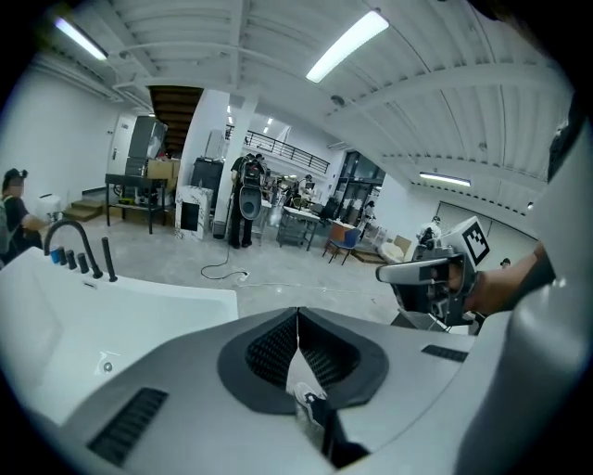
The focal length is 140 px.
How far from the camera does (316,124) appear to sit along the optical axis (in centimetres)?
233.8

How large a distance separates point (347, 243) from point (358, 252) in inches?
39.98

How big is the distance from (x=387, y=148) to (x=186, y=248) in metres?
4.37

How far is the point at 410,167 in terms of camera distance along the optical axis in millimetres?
2857

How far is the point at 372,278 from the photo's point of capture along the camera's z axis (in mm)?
2573

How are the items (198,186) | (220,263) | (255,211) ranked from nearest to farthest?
(220,263) < (255,211) < (198,186)

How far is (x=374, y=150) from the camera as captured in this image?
288.1 cm

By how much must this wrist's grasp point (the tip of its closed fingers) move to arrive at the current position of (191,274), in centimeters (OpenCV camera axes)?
(-111.9, 32.5, 118.0)

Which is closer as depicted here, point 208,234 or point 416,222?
point 208,234

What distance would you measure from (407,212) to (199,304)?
548.1 cm

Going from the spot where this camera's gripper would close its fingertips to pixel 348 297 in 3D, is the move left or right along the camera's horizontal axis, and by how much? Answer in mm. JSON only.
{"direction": "right", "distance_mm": 734}

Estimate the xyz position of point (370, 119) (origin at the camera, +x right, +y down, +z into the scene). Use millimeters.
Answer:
(1248, -1981, 1728)

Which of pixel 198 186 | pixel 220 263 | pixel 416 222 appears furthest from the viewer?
pixel 416 222

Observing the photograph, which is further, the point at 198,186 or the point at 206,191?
the point at 198,186

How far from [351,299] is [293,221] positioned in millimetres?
1867

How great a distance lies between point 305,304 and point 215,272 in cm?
107.5

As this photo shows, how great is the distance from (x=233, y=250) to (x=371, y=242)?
4481 mm

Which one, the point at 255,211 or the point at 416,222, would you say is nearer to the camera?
the point at 255,211

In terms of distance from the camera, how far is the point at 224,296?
1.807 ft

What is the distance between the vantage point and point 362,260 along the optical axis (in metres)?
3.38

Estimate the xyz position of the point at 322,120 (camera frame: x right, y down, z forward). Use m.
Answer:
(0.563, -2.362, 2.265)

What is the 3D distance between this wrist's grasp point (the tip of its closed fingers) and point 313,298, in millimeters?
1616

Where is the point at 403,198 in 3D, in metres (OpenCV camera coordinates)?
(3.737, -1.376, 4.010)

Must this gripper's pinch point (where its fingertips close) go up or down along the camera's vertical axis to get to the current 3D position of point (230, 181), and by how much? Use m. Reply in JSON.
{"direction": "up", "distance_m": 1.027}

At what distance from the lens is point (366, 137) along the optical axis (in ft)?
8.18

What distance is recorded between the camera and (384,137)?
220.6cm

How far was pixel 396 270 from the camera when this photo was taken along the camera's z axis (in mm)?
166
